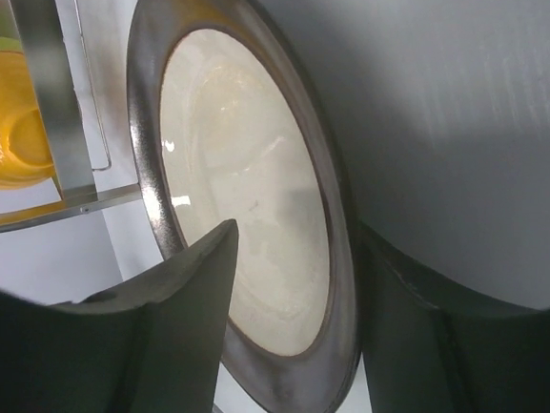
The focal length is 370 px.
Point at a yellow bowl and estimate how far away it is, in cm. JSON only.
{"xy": [19, 151], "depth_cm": 30.7}
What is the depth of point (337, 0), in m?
0.127
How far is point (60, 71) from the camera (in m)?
0.303
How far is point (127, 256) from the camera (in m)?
0.608
